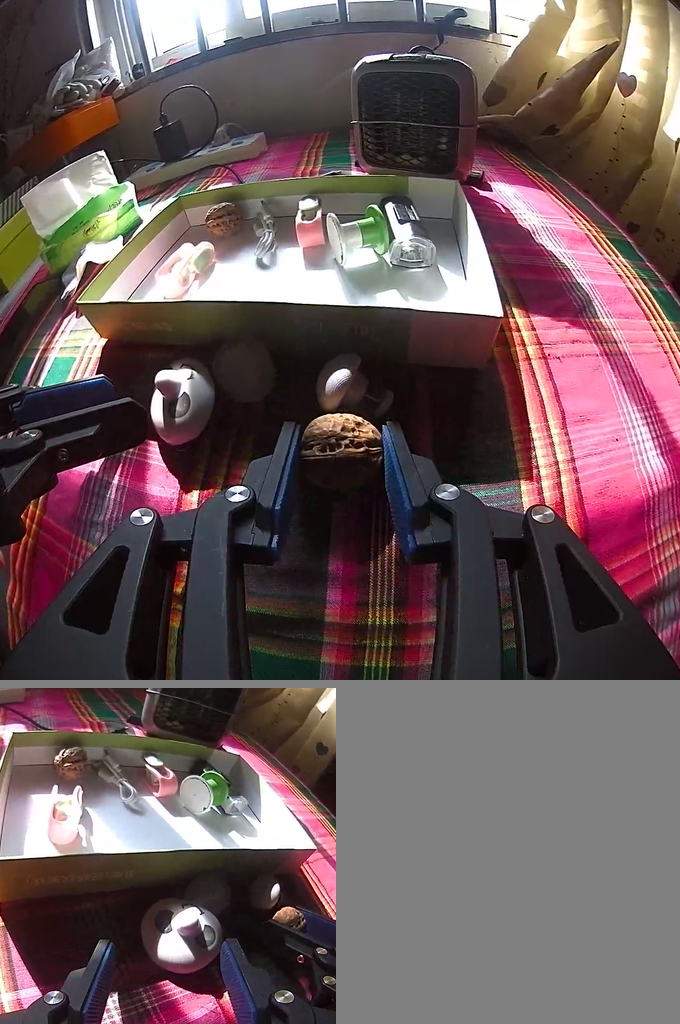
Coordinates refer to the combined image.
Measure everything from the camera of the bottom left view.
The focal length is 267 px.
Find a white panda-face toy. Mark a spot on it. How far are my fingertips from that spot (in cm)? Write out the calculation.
Where the fingertips would meet: pixel (166, 947), depth ≈ 13.1 cm
White panda-face toy: pixel (182, 939), depth ≈ 13.3 cm
Forward = object depth - fingertip depth = 13.3 - 13.1 = 0.2 cm
Right of the fingertips ≈ 0.8 cm
Down from the fingertips ≈ -0.3 cm
Distance = √(forward² + right² + down²) = √(0.2² + 0.8² + (-0.3)²) = 0.9 cm
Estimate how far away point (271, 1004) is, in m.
0.073
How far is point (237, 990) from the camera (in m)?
0.089
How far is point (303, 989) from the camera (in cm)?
15.7
